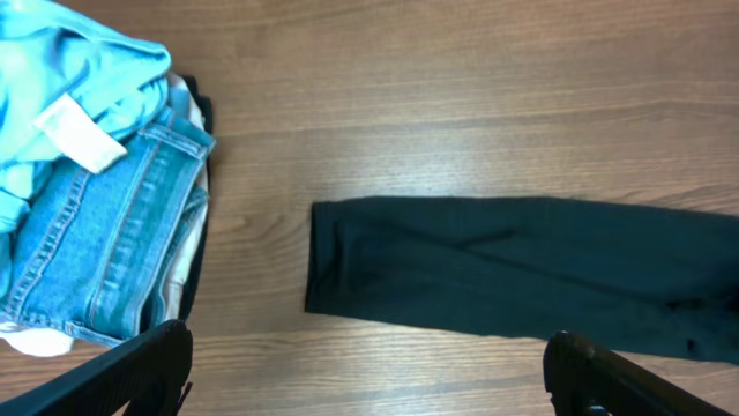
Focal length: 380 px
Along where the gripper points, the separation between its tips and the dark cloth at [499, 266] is 10.6 in.
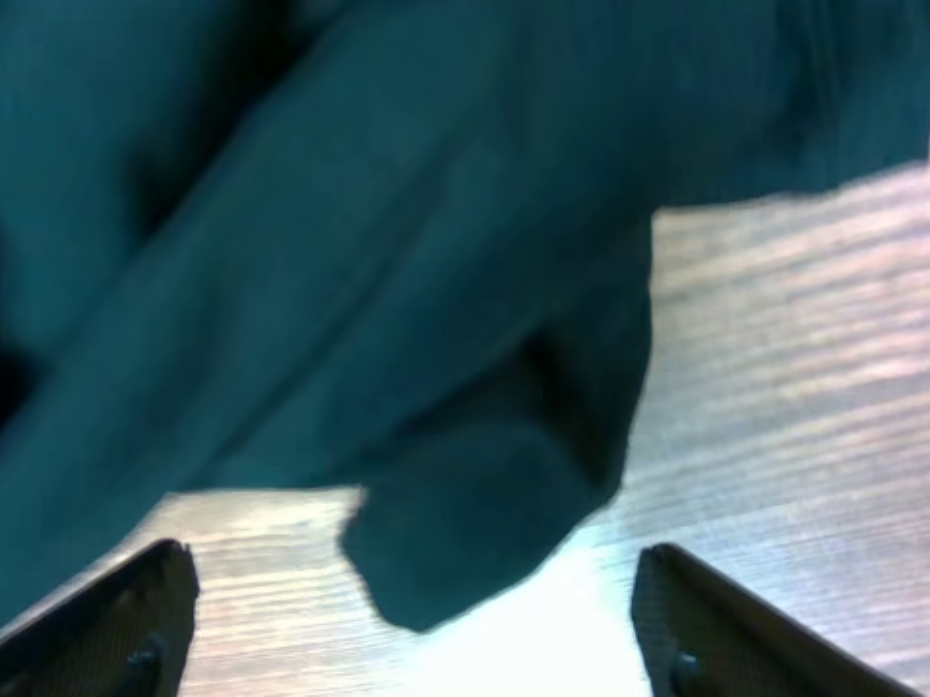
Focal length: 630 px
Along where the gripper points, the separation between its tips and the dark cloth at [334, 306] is 3.3 in.
